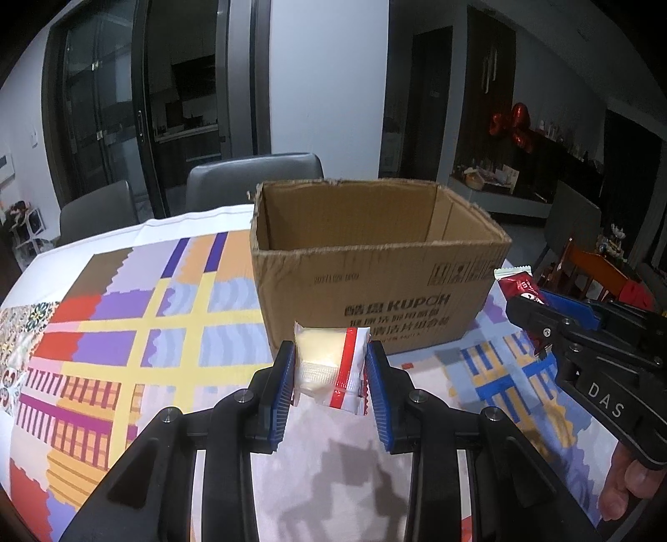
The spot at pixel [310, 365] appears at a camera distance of eleven centimetres.
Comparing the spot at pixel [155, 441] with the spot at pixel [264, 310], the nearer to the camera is the spot at pixel [155, 441].
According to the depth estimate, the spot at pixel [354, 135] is one hundred eighteen centimetres from the camera.
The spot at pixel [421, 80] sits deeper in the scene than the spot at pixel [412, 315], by two hundred three centimetres.
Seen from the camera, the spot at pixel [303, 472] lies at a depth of eighteen centimetres.
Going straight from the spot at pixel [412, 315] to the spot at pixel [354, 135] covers one hundred twenty-four centimetres.
